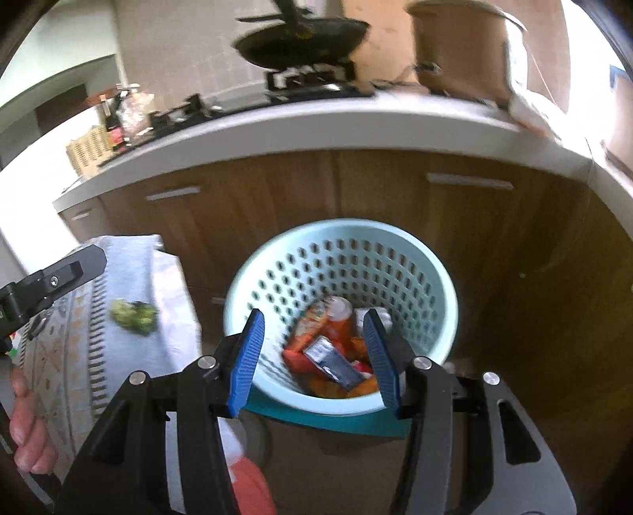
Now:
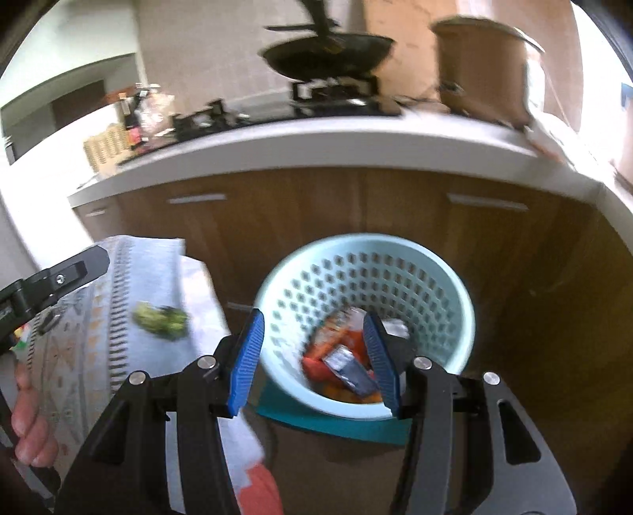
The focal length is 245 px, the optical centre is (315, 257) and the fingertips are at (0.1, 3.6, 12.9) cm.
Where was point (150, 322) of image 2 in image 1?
[123, 318]
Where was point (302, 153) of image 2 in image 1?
[272, 139]
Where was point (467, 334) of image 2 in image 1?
[451, 321]
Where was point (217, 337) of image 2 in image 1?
[189, 332]
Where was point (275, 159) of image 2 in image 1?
[248, 147]
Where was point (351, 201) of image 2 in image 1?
[326, 186]
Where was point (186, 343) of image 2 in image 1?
[156, 337]
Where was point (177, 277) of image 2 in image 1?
[151, 272]
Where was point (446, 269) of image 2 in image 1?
[427, 252]
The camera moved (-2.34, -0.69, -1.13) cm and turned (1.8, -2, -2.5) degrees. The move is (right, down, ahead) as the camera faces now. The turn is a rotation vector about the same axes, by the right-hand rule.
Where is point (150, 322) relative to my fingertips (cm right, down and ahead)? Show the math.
Same point in image 1: (123, 318)
Lens distortion: too large to triangulate
Depth ~ 21.1 cm
Right of the camera ~ -17.6 cm
Down from the camera ~ 6.9 cm
Offset = (right, down, depth) - fingertips = (-17.6, 6.9, 21.1) - (0.1, 3.6, 12.9) = (-17.7, 3.3, 8.2) cm
Between the fingers? no
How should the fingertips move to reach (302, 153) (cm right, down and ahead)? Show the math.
Same point in image 1: (272, 139)
Lens distortion: too large to triangulate
Depth ~ 30.4 cm
Right of the camera ~ -1.7 cm
Down from the camera ~ -13.8 cm
Offset = (right, down, depth) - fingertips = (-1.7, -13.8, 30.4) - (0.1, 3.6, 12.9) = (-1.8, -17.4, 17.5) cm
Between the fingers? no
